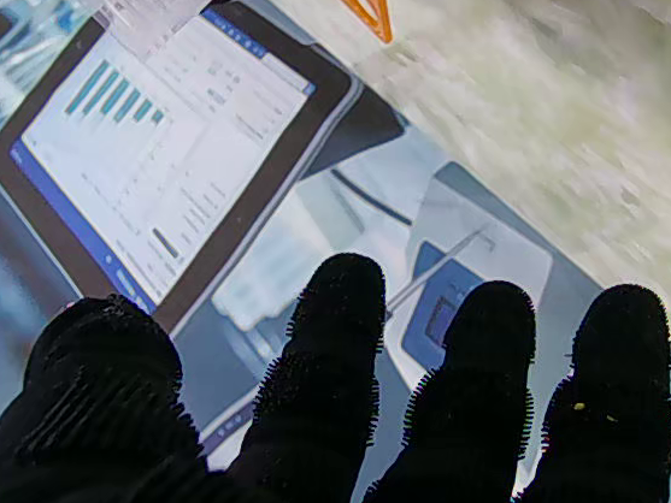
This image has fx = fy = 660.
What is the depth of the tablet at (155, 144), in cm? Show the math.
Actual span ~ 38.3 cm
Opposite edges: (62, 269), (255, 12)
Apparent span = sqrt((255 - 62)**2 + (269 - 12)**2) = 321 px
Depth = focal length * actual span / apparent span = 660 * 38.3 / 321 = 78.7 cm
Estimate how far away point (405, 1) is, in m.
0.361
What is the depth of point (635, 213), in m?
0.318
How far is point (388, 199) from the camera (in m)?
0.684
